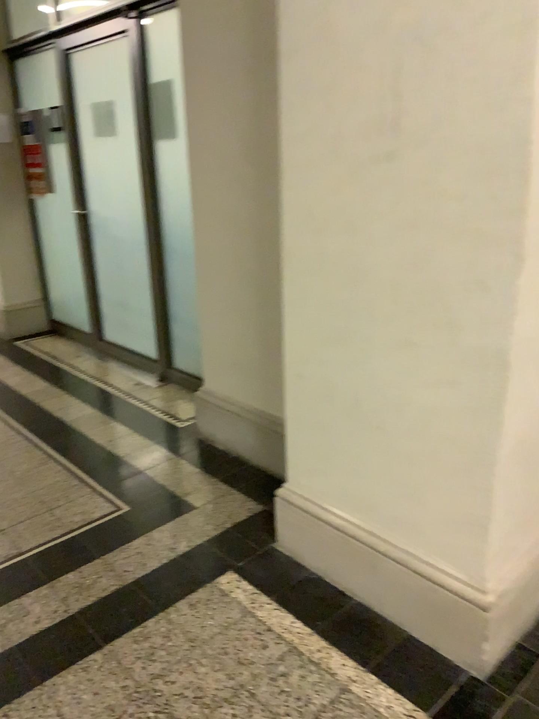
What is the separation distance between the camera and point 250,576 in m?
2.06

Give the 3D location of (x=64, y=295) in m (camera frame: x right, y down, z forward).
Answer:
(-1.59, -0.44, 4.66)

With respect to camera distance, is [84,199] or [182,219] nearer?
[182,219]

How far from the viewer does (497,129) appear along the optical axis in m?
1.30

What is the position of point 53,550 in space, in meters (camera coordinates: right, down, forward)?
(-0.80, 0.74, 2.22)

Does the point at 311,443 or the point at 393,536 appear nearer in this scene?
the point at 393,536

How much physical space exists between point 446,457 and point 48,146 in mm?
3742

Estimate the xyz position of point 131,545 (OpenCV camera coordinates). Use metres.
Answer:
(-0.51, 0.72, 2.23)

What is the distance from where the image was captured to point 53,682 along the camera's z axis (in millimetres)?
1640

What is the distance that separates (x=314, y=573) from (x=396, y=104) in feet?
4.92

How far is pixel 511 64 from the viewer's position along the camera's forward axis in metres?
1.24

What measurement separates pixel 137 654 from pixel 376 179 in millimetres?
1493

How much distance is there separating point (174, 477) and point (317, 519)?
0.94 meters

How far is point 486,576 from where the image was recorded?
1620 mm

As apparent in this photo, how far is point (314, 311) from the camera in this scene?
1826 millimetres

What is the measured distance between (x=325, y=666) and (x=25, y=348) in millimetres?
3655

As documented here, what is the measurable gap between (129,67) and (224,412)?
2128mm

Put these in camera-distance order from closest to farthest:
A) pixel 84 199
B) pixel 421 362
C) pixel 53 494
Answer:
pixel 421 362
pixel 53 494
pixel 84 199

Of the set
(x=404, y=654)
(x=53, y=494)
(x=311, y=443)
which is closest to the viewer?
(x=404, y=654)

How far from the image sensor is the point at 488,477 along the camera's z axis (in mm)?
1547

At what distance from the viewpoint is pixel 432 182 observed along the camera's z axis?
144 centimetres

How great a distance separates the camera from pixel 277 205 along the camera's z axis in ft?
6.17

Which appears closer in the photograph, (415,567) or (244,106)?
(415,567)
